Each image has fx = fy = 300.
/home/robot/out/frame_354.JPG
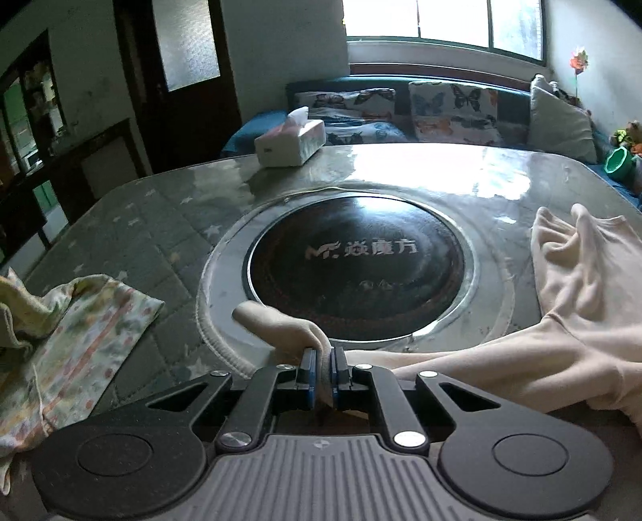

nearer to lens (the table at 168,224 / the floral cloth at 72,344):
The floral cloth
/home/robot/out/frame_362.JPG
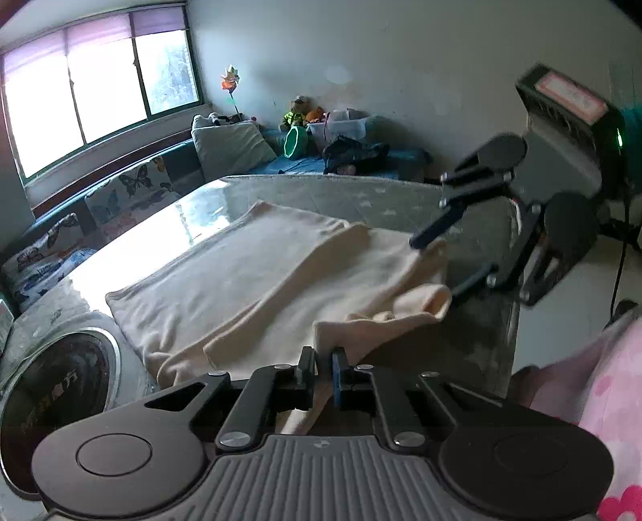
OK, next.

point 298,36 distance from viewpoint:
1742 millimetres
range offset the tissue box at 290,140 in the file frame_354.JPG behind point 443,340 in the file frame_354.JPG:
236 millimetres
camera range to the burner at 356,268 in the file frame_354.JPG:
278 millimetres
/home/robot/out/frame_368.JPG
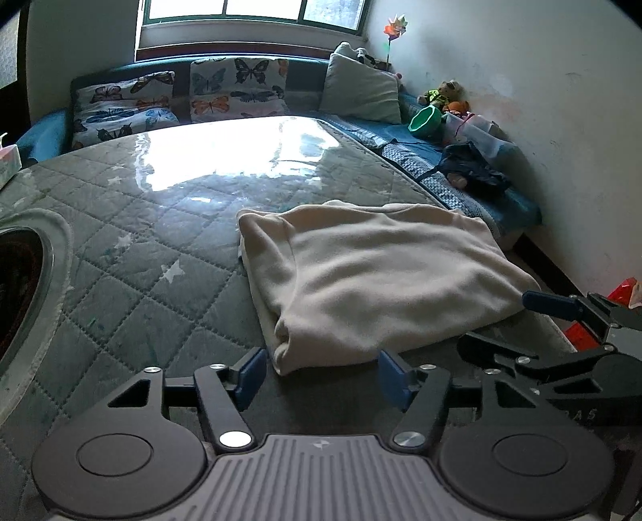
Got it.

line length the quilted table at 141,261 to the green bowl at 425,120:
2014 millimetres
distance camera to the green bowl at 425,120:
1711 millimetres
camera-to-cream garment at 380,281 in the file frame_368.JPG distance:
229 millimetres
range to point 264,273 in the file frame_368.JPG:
208 millimetres
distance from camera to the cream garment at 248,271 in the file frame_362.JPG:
316 millimetres
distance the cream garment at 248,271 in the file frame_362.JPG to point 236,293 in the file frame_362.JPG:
36 millimetres
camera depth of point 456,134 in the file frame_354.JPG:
1497 millimetres
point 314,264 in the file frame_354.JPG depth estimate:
288 millimetres
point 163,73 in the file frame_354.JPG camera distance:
1702 millimetres
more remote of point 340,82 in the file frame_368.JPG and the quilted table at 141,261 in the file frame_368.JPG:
Point 340,82 in the file frame_368.JPG
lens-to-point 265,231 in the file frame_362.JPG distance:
388 millimetres
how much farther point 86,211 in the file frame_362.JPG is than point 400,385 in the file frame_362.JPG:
1272 millimetres
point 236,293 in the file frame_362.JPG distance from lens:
288 millimetres
